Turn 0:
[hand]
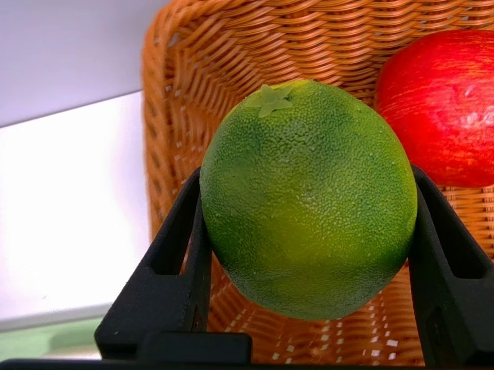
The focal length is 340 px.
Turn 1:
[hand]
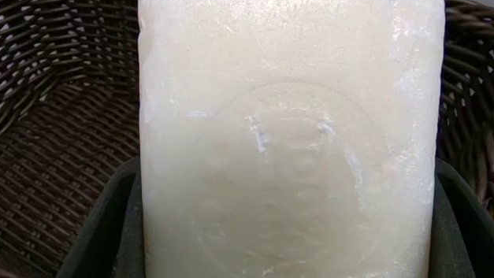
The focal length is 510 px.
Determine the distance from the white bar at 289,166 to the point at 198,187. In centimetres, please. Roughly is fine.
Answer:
2 cm
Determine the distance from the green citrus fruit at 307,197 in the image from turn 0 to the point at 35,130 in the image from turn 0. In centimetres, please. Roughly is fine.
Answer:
30 cm
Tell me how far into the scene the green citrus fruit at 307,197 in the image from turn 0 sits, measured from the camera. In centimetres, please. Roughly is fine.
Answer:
8 cm
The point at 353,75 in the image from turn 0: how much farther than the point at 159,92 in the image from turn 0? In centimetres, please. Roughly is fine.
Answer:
4 cm
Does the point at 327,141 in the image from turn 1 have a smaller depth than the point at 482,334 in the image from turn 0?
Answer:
no
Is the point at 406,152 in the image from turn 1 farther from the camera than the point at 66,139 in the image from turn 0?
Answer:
no
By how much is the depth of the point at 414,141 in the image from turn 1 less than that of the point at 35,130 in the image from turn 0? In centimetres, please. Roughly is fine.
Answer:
21 cm
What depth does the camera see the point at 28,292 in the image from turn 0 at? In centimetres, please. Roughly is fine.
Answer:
28 cm
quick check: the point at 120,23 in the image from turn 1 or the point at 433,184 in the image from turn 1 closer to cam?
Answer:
the point at 433,184 in the image from turn 1
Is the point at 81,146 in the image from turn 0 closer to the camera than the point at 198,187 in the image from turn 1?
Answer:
no
